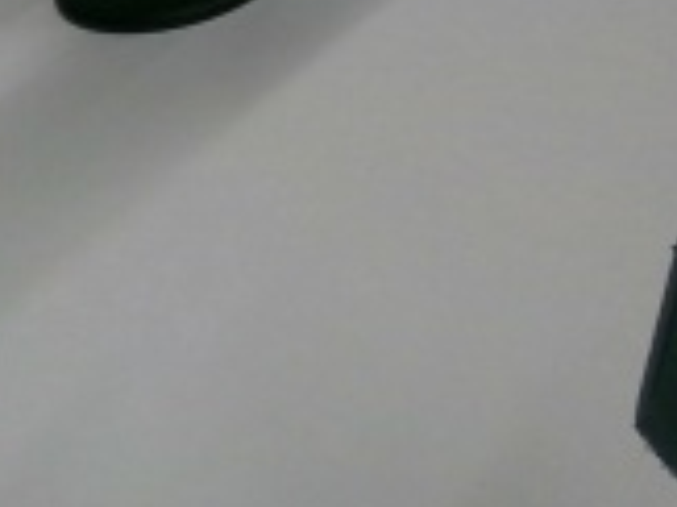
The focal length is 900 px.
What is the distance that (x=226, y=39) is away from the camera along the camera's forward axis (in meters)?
0.29

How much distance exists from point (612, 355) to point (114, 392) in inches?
3.78

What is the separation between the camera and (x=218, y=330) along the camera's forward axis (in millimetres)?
190

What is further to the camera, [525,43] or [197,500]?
[525,43]

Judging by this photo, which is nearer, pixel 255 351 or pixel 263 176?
pixel 255 351

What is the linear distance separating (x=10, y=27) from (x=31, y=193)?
4.41 inches

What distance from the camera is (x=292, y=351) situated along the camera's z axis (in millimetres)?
185

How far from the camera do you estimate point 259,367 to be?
0.18 meters

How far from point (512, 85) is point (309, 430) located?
0.13 m

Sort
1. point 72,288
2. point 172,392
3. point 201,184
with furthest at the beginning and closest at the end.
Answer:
point 201,184 > point 72,288 > point 172,392

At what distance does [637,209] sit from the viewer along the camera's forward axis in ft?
0.70

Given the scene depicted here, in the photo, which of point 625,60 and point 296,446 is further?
point 625,60

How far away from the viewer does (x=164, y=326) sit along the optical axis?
192mm

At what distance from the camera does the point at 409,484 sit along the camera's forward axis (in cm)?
15.9

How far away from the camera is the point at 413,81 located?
263 millimetres

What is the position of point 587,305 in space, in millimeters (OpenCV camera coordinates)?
(48, 11, 191)

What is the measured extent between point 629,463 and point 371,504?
44mm

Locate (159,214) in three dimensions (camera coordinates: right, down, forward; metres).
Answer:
(-0.045, -0.010, 0.224)

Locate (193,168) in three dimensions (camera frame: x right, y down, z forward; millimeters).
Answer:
(-39, -22, 238)

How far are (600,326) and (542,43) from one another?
0.11m

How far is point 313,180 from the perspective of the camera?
0.23 m

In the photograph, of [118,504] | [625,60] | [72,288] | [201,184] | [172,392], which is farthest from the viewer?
[625,60]

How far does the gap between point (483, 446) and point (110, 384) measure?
7.4 cm
